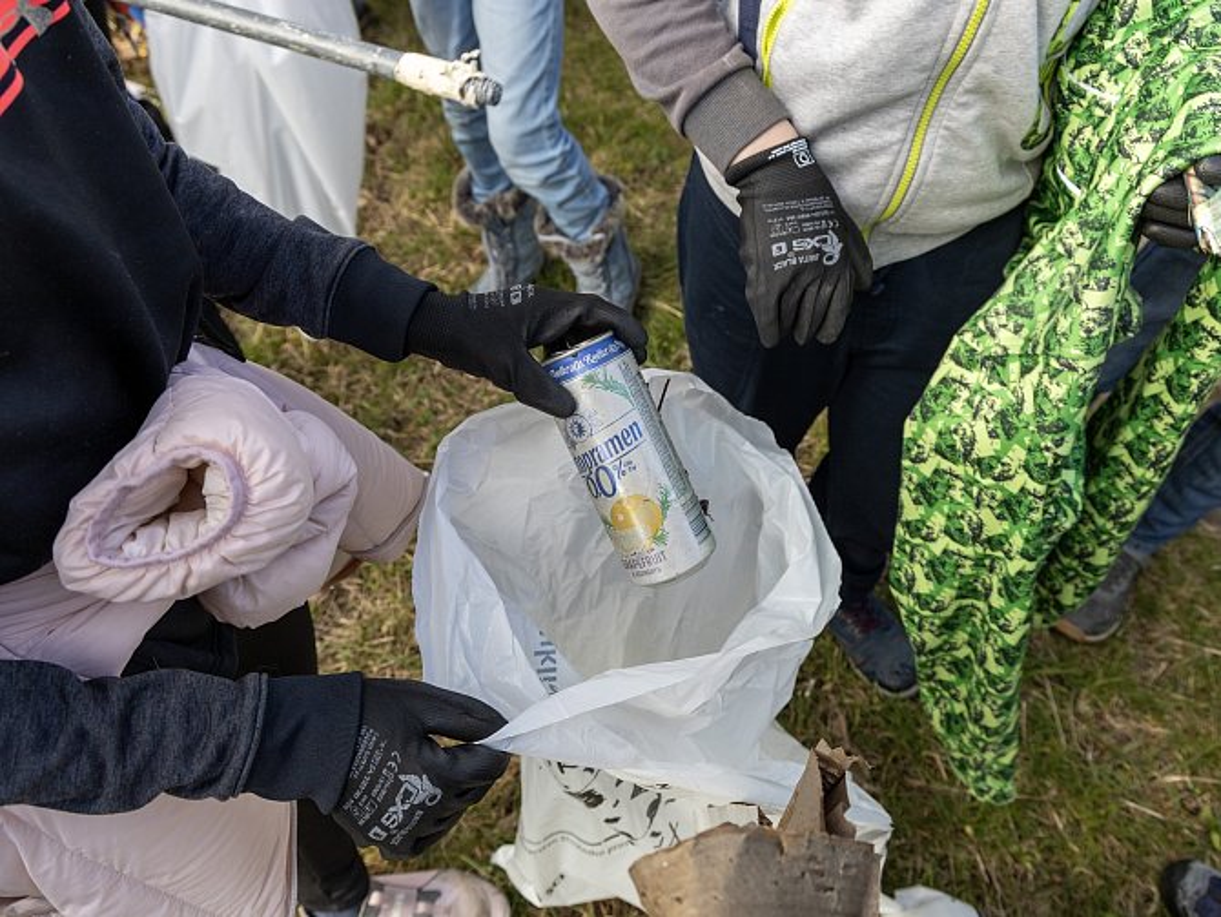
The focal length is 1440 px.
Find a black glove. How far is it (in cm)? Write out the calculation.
Location: (514, 336)
Edge pixels: (407, 334), (647, 338)
Apparent size = √((647 − 407)² + (338 − 334)²) = 240 px
Real size ≈ 16.3 cm
Distance = focal length × real size / apparent size = 1440 × 16.3 / 240 = 97.8 cm
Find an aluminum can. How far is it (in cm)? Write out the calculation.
Location: (631, 463)
Edge pixels: (582, 343), (677, 578)
Apparent size = √((677 − 582)² + (578 − 343)²) = 253 px
Real size ≈ 16.6 cm
Distance = focal length × real size / apparent size = 1440 × 16.6 / 253 = 94.5 cm
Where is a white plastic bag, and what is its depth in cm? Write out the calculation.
Location: (624, 633)
Edge pixels: (547, 418), (631, 899)
Apparent size = √((631 − 547)² + (899 − 418)²) = 488 px
Real size ≈ 35.3 cm
Distance = focal length × real size / apparent size = 1440 × 35.3 / 488 = 104.2 cm
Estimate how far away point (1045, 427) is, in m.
0.930
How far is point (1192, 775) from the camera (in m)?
1.349
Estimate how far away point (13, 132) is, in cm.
73.5
